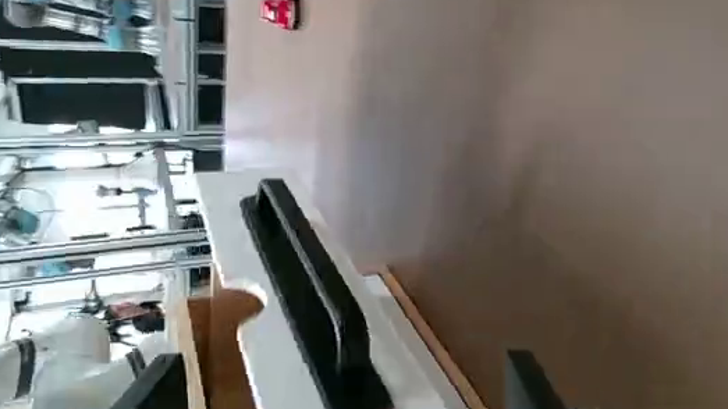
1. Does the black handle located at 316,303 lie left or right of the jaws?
left
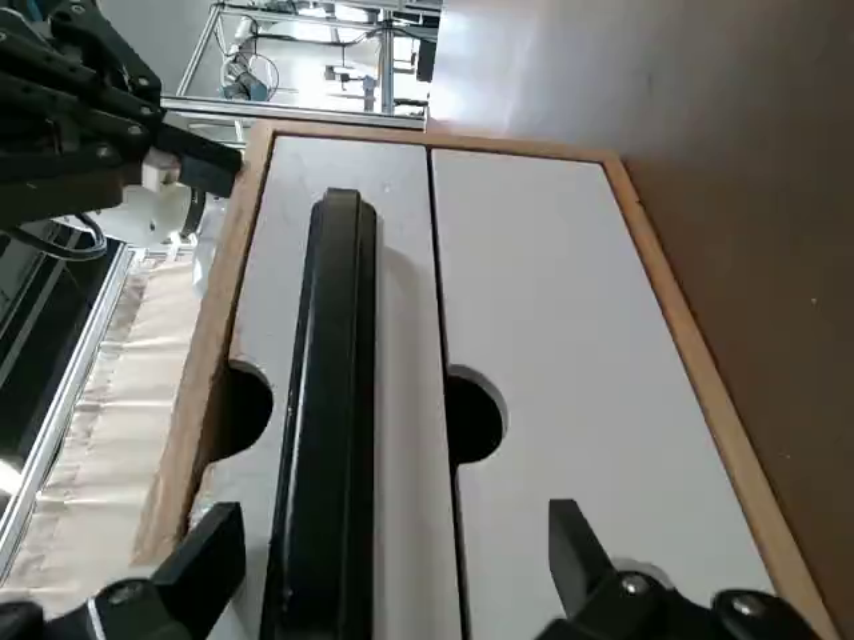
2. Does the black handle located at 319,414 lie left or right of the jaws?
left
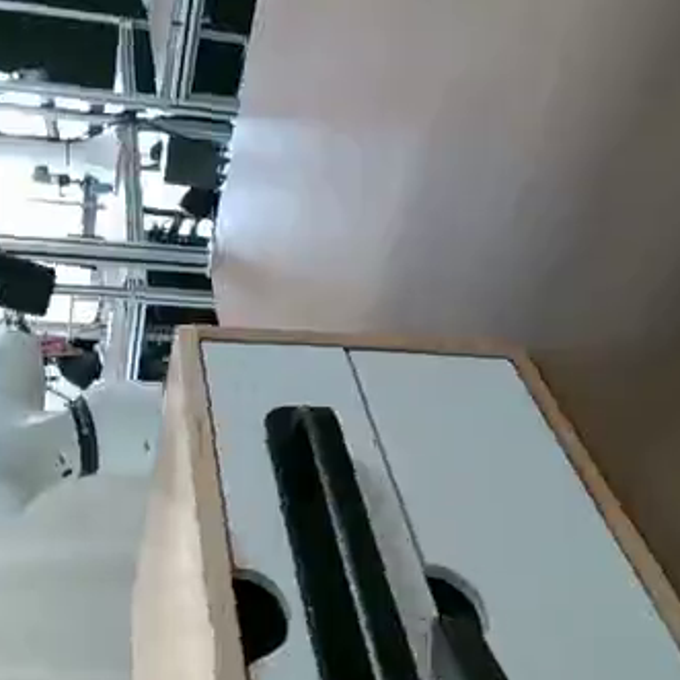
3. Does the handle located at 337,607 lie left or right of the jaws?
right
